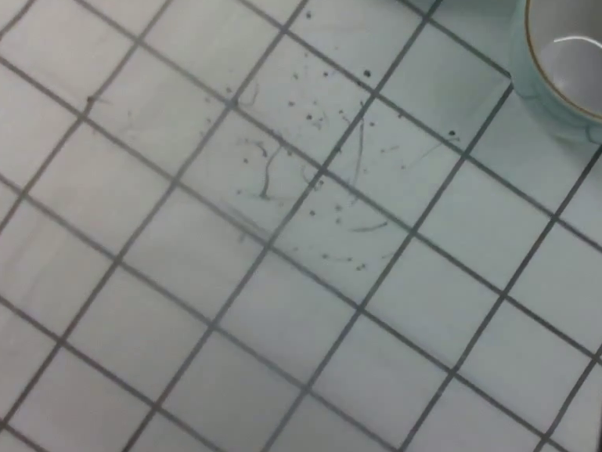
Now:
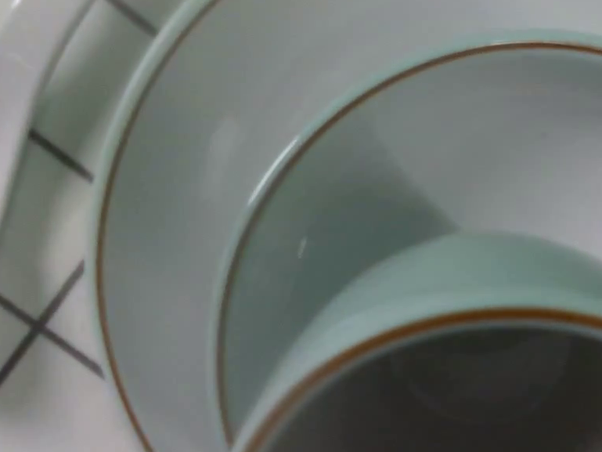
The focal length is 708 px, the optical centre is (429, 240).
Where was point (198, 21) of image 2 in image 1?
out of view
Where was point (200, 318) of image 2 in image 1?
out of view
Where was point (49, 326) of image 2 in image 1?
out of view
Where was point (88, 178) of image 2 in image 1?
out of view
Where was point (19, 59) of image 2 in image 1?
out of view
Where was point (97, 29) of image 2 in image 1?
out of view
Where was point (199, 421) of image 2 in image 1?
out of view
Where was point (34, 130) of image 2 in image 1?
out of view
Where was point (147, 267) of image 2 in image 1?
out of view
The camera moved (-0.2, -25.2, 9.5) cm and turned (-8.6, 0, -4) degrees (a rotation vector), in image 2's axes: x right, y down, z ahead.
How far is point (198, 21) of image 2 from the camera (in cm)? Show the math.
In image 1: out of view, so can't triangulate
Estimated depth ≈ 16.9 cm
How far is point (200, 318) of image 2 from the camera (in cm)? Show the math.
In image 1: out of view, so can't triangulate
Estimated depth ≈ 17.9 cm
